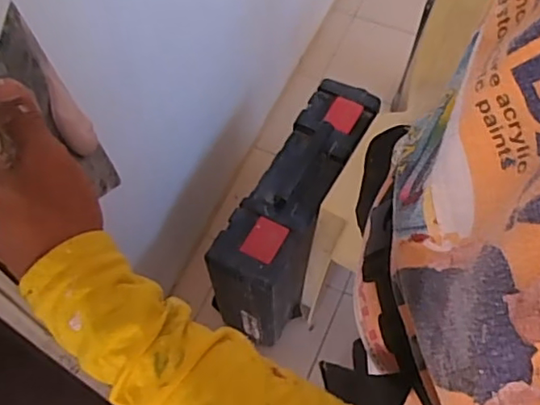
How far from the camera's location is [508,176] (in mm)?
243

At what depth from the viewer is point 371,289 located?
0.406 metres

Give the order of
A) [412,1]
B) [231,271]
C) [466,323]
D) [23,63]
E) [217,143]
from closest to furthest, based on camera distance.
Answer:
[466,323] < [23,63] < [231,271] < [217,143] < [412,1]

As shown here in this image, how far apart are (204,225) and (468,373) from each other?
4.481ft

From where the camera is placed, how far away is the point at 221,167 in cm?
162.7

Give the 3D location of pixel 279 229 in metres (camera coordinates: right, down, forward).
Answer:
(0.019, 0.052, 1.104)

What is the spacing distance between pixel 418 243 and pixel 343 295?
123.3 centimetres

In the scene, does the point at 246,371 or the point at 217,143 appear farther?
the point at 217,143

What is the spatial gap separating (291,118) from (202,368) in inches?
59.54

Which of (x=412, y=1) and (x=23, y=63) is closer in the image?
(x=23, y=63)

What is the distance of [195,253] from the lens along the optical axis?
5.005 ft

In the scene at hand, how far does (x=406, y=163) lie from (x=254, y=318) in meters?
0.937

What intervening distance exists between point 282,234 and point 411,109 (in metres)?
0.400

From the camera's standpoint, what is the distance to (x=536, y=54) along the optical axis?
0.218 meters

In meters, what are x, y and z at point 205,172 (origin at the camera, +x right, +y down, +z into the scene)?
(-0.179, -0.084, 1.606)

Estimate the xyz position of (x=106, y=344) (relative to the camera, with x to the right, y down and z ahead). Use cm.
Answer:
(-8.6, 7.5, 30.5)

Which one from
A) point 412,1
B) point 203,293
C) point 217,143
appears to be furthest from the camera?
point 412,1

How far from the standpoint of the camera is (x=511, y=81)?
0.765ft

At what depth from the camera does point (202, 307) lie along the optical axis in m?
1.460

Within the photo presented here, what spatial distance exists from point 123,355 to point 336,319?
123.1cm

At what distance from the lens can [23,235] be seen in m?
0.310

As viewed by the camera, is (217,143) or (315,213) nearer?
(315,213)

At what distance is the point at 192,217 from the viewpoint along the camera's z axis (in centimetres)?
154.6
